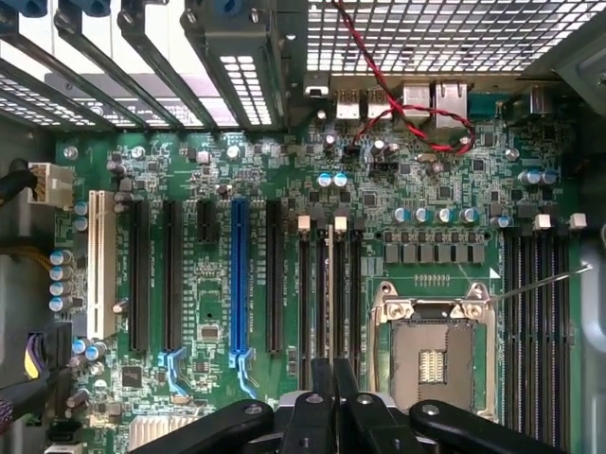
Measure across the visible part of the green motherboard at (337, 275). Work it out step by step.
True size ≈ 29.2 cm
Opposite edges: (73, 279), (553, 273)
Size in the image = √((553 − 73)² + (279 − 273)²) = 480 px
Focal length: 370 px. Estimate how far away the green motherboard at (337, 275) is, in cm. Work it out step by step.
Distance from the camera = focal length × true size ÷ size in the image = 370 × 29.2 ÷ 480 = 22.5 cm
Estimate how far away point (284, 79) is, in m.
0.19
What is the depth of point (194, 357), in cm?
22.6
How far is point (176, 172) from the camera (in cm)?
22.8
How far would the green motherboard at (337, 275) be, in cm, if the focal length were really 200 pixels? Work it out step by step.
Distance from the camera = focal length × true size ÷ size in the image = 200 × 29.2 ÷ 480 = 12.2 cm
